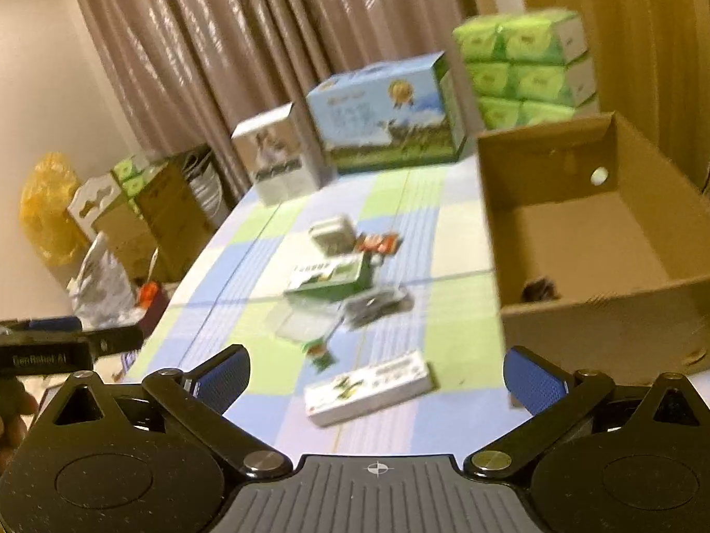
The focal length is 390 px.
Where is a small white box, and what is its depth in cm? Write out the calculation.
Pixel: (362, 391)
Endpoints: (359, 368), (374, 411)
Apparent size = √((374 − 359)² + (411 − 368)²) = 46 px
Physical size ≈ 4.5 cm
Depth = focal length × physical size / apparent size = 390 × 4.5 / 46 = 38.2 cm
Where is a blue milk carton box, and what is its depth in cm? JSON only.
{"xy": [385, 115], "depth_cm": 71.6}
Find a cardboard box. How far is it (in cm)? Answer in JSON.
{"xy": [587, 208], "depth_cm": 50.3}
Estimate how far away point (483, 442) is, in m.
0.306
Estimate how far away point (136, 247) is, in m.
1.243
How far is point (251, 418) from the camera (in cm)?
40.1
